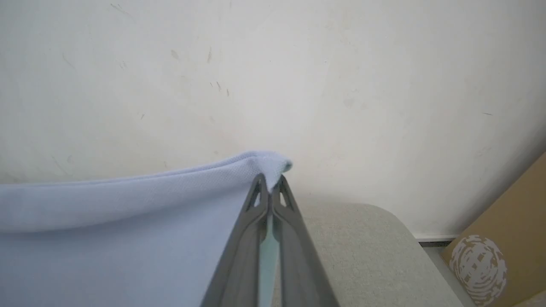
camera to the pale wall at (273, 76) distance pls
Maybe 43.4 centimeters.
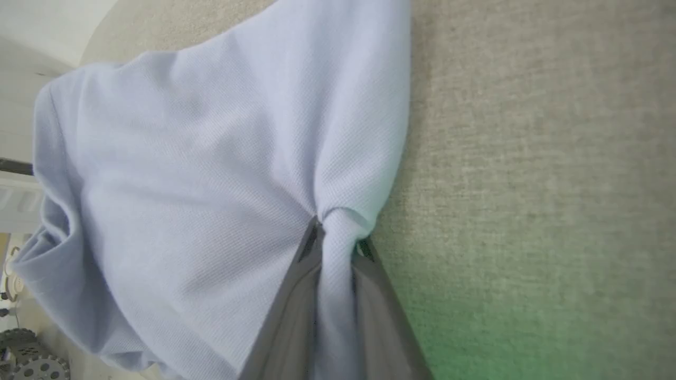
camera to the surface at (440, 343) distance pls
Maybe 8.5 centimeters.
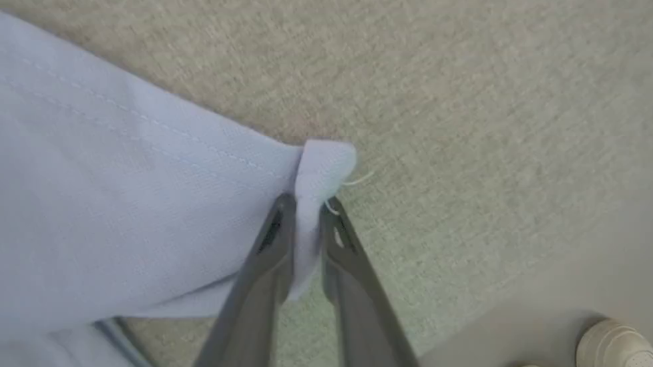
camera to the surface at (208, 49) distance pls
Maybe 9.8 centimeters.
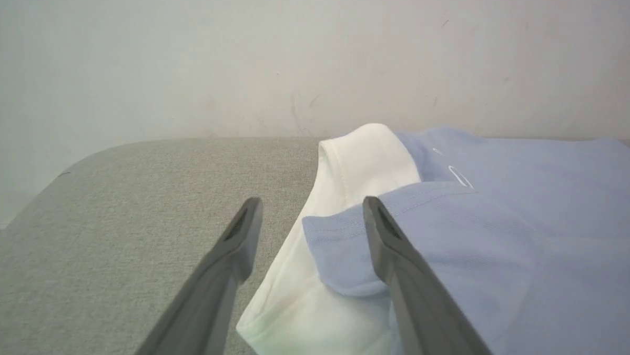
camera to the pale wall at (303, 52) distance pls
Maybe 40.7 centimeters.
